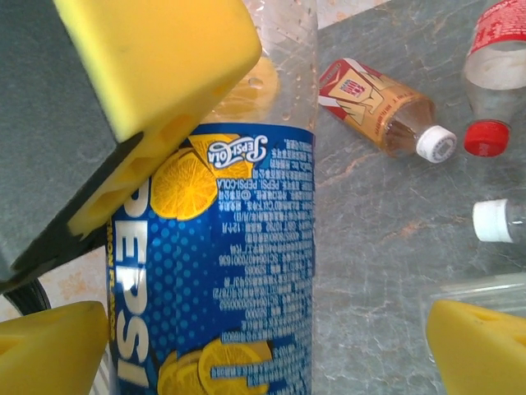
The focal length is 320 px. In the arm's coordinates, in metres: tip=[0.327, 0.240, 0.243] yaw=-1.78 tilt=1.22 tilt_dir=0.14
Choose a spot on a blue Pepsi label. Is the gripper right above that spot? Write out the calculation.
Blue Pepsi label: pixel (210, 246)
Where the gripper would land: (267, 315)
Offset right in the picture ≈ 0.011 m (measured in the arm's xy plane; from this camera angle, the point appears left of the landing spot)
Offset up in the picture ≈ 0.007 m
Picture right, in the arm's axes = (cos(yaw), sin(yaw)) = (cos(-1.78), sin(-1.78)) = (-0.208, -0.978)
Picture up, in the arm's axes = (-sin(yaw), cos(yaw)) = (0.978, -0.208)
Move = offset right * picture right + offset up * picture up = 0.011 * (-0.208, -0.978) + 0.007 * (0.978, -0.208) = (0.005, -0.012) m
Goal = tip + move = (0.327, 0.240) + (0.005, -0.012) = (0.332, 0.228) m
Length of the move = sqrt(0.005^2 + (-0.012)^2) = 0.013 m
Lined up (within 0.02 m)? 0.013 < 0.02, so yes
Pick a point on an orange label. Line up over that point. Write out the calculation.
Orange label: pixel (364, 98)
Where the gripper would land: (267, 315)
Offset right in the picture ≈ -0.006 m (measured in the arm's xy plane; from this camera angle, the point appears right of the landing spot)
Offset up in the picture ≈ 0.250 m
Picture right, in the arm's axes = (cos(yaw), sin(yaw)) = (cos(-1.78), sin(-1.78)) = (-0.208, -0.978)
Picture up, in the arm's axes = (-sin(yaw), cos(yaw)) = (0.978, -0.208)
Move = offset right * picture right + offset up * picture up = -0.006 * (-0.208, -0.978) + 0.250 * (0.978, -0.208) = (0.246, -0.046) m
Goal = tip + move = (0.327, 0.240) + (0.246, -0.046) = (0.573, 0.194) m
Length of the move = sqrt(0.246^2 + (-0.046)^2) = 0.250 m
Lined up before moving (within 0.02 m)? 0.250 >= 0.02, so no
